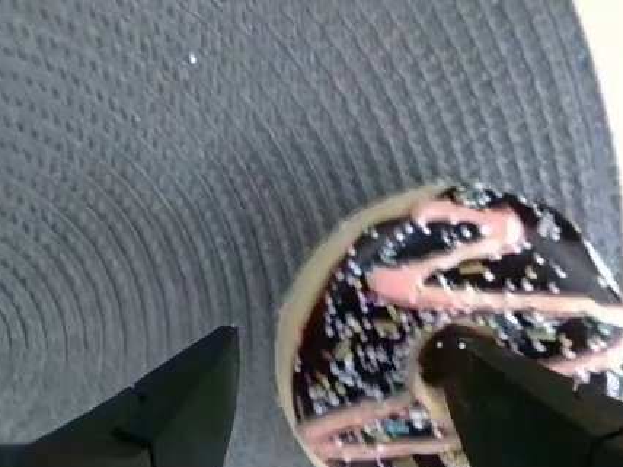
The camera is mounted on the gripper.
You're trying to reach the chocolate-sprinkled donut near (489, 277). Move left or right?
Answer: right
